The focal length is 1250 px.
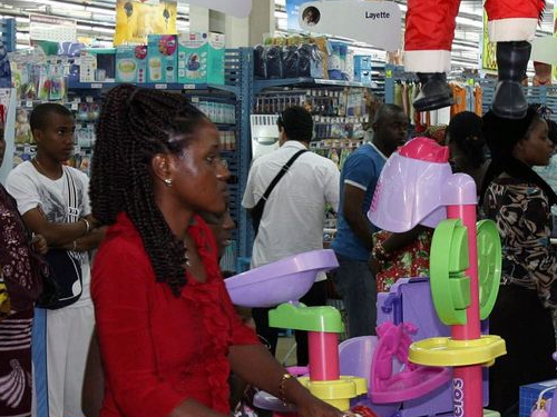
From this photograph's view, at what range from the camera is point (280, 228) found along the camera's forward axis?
708 cm

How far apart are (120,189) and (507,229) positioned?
110 inches

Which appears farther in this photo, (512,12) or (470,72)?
(470,72)

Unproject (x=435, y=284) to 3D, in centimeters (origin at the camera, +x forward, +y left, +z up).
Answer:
(326, -41, -20)

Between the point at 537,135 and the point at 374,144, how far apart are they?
5.25 ft

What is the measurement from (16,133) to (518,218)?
14.8 feet

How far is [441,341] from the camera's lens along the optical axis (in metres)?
3.38

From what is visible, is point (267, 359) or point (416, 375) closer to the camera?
point (267, 359)

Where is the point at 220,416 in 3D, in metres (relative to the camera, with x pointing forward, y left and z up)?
(2.29, 0.11, -0.38)

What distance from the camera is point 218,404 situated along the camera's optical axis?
2.49 m

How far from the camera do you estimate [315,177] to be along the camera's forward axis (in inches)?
280

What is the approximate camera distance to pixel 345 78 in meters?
9.05

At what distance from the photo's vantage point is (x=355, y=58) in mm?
9528

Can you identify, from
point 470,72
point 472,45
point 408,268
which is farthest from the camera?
point 472,45

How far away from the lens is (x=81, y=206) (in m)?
5.60

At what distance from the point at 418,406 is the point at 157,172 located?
1.87 metres

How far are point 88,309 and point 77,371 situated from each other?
0.94 feet

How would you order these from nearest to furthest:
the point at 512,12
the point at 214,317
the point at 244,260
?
1. the point at 214,317
2. the point at 512,12
3. the point at 244,260

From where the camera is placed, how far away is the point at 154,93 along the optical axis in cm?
253

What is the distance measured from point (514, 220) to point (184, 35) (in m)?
4.18

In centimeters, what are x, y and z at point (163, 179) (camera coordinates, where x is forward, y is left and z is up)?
(248, 22, 6)

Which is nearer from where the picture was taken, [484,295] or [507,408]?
[484,295]

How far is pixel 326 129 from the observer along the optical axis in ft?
28.8
